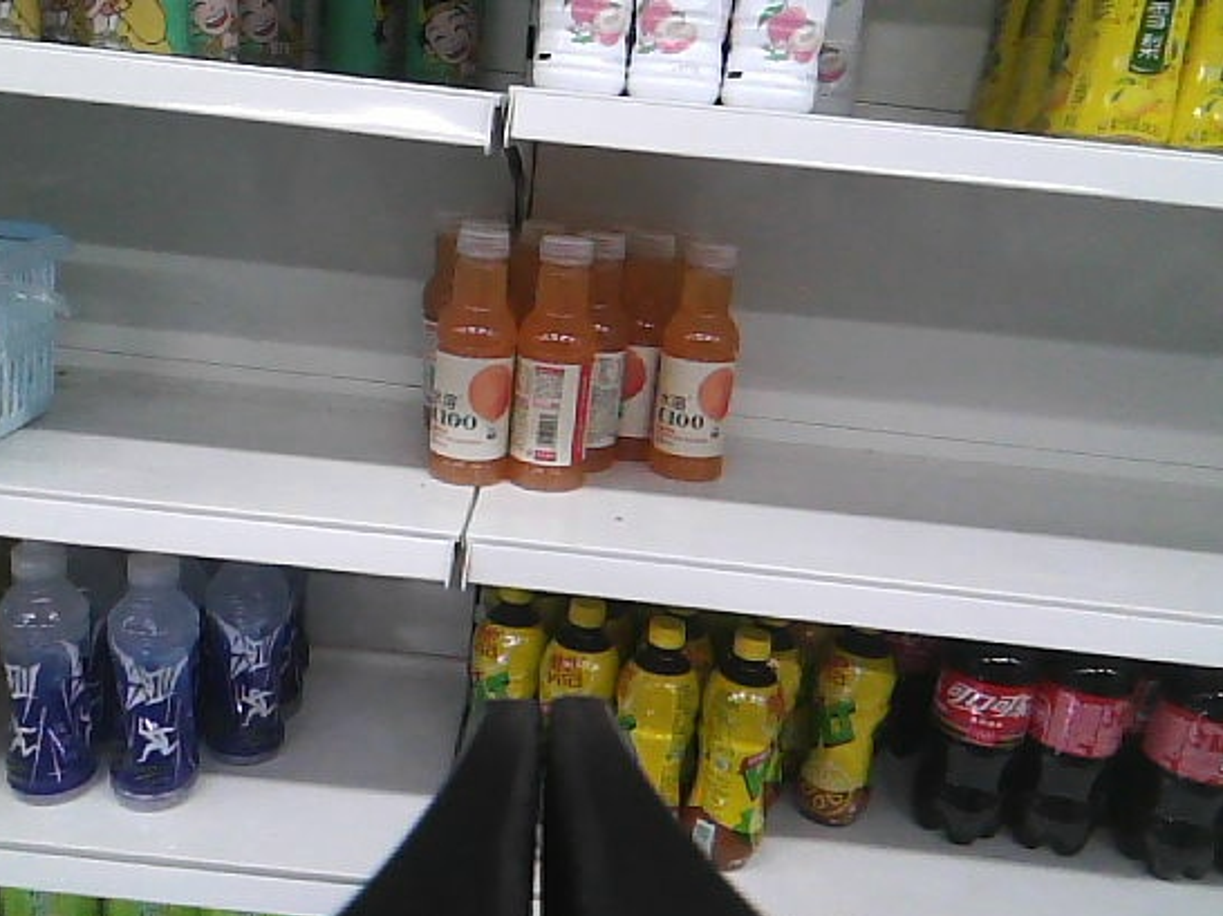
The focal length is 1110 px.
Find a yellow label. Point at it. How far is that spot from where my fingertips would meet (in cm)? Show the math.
Where the fingertips would meet: pixel (542, 778), depth ≈ 12.0 cm
Yellow label: pixel (505, 650), depth ≈ 94.0 cm
Forward = object depth - fingertip depth = 94.0 - 12.0 = 82.0 cm
Right of the fingertips ≈ -3.1 cm
Down from the fingertips ≈ 9.6 cm
Total distance = √(forward² + right² + down²) = √(82.0² + (-3.1)² + 9.6²) = 82.6 cm
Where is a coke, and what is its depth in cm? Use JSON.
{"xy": [986, 684], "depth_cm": 95.1}
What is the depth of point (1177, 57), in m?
0.732
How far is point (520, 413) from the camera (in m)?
0.877
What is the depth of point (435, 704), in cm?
114.3
